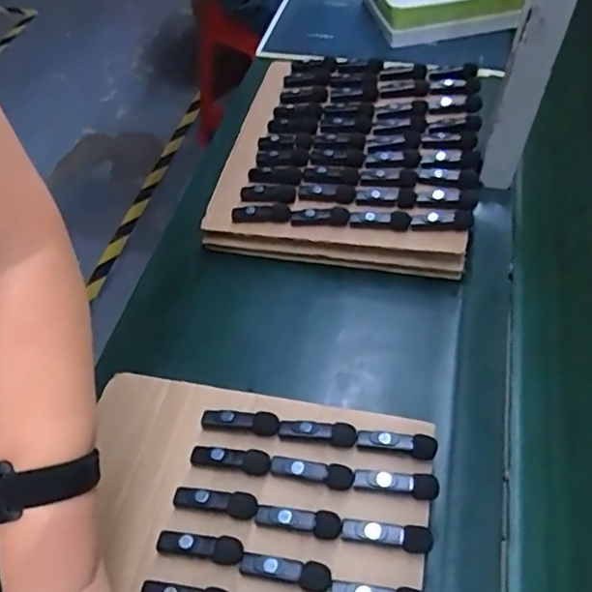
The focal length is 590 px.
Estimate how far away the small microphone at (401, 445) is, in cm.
47.7
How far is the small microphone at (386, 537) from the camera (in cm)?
43.3
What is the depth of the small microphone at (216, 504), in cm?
45.9
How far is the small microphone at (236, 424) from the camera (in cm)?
50.2
